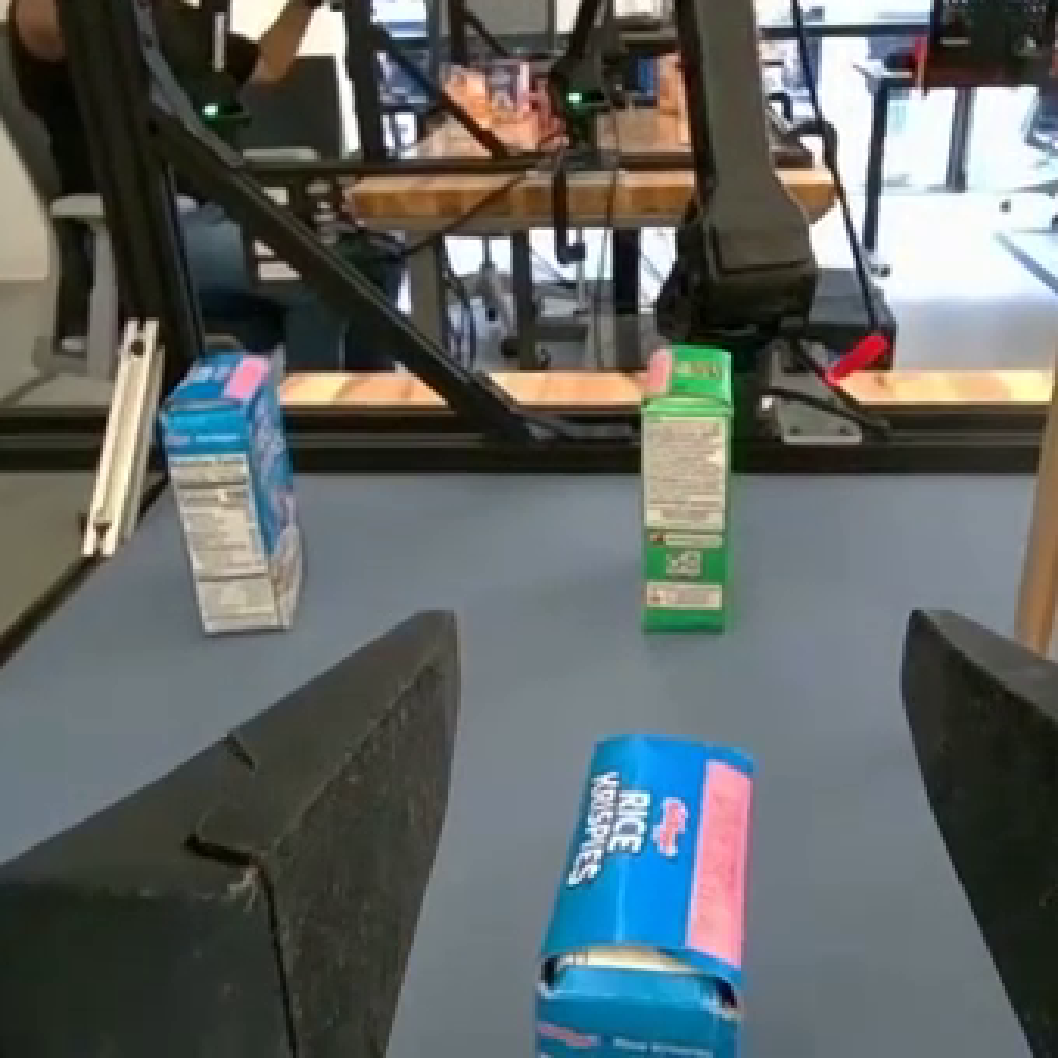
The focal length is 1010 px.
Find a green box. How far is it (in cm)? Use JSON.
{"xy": [689, 384], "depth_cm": 46.1}
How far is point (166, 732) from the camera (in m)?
0.438
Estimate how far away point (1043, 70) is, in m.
3.612
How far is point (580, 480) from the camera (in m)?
0.651
